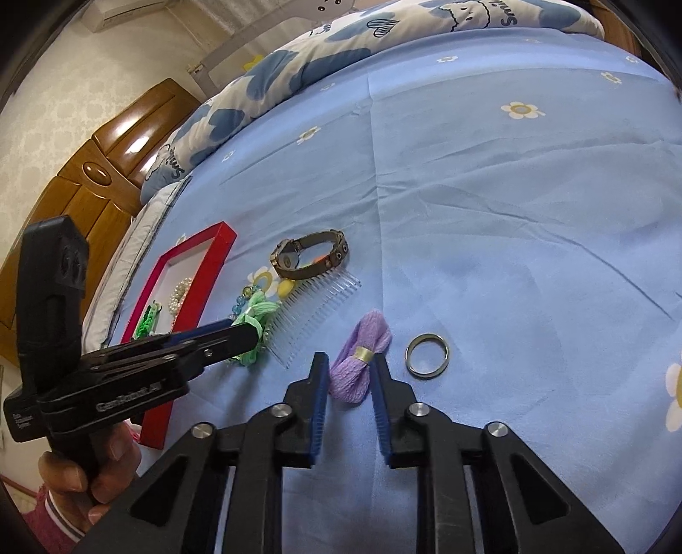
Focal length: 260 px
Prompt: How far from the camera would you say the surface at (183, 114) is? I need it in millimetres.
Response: 1087 millimeters

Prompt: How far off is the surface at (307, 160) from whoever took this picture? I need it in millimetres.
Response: 324 millimeters

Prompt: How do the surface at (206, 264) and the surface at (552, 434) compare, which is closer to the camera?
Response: The surface at (552, 434)

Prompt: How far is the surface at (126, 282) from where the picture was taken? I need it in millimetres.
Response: 527 millimeters

